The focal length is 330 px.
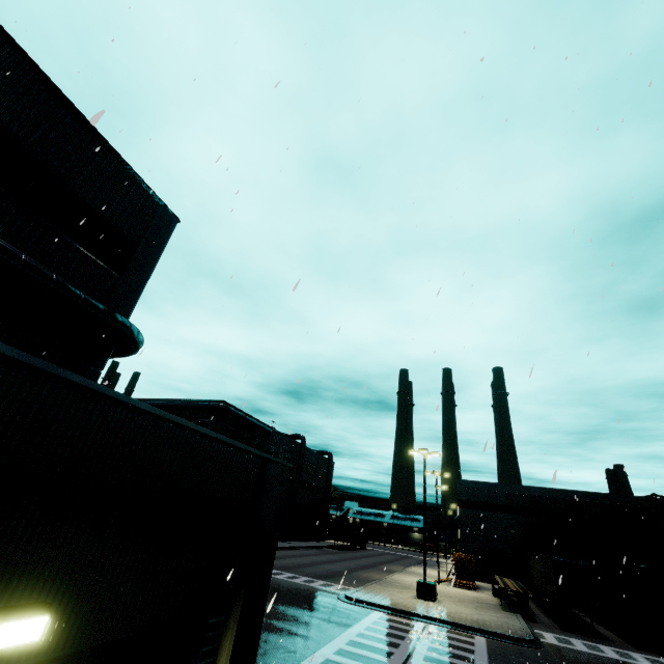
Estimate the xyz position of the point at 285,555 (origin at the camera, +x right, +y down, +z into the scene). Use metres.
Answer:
(-5.25, 25.40, 37.72)

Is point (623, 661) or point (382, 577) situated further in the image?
point (382, 577)

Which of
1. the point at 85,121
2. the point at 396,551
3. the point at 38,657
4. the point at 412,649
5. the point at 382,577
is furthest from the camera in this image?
the point at 396,551

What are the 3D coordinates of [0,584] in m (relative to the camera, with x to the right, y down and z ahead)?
(-2.96, 2.26, 2.97)

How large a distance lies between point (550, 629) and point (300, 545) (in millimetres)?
36171

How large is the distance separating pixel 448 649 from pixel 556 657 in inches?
237

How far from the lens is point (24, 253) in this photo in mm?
9891

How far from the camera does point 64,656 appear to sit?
11.1 ft

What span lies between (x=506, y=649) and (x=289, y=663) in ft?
38.5

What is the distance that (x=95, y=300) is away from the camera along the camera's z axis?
10789mm

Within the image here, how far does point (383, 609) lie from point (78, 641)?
2154 centimetres

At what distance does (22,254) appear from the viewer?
8.99 meters

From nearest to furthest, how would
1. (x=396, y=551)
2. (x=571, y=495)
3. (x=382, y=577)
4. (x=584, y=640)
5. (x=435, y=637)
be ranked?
(x=435, y=637) → (x=584, y=640) → (x=382, y=577) → (x=571, y=495) → (x=396, y=551)

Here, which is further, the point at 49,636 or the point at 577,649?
the point at 577,649

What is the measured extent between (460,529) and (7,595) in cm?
4867

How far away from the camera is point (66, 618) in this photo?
11.2ft

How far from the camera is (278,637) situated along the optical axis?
13.0 metres

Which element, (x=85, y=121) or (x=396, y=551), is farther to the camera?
(x=396, y=551)

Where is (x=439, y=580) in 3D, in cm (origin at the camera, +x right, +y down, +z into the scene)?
(1014, 2346, 3134)

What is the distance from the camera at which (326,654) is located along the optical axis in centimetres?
1212

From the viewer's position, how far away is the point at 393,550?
75.5 metres

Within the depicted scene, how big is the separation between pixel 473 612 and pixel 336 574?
12.9 metres

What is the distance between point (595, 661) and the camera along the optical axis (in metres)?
16.2
